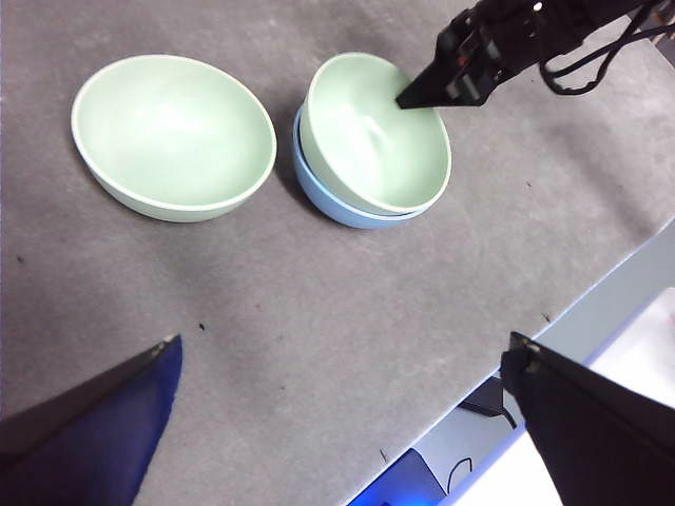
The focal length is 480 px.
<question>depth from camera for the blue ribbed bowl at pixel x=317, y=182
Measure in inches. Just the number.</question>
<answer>14.4</answer>
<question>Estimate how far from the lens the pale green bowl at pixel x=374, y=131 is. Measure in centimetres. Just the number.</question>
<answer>45.1</answer>
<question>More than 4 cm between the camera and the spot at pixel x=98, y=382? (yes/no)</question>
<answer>Yes</answer>
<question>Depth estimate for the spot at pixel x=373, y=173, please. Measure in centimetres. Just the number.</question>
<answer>44.6</answer>
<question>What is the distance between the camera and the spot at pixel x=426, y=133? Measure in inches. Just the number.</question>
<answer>16.9</answer>
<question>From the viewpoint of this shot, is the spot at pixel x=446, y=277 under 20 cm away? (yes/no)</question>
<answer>No</answer>
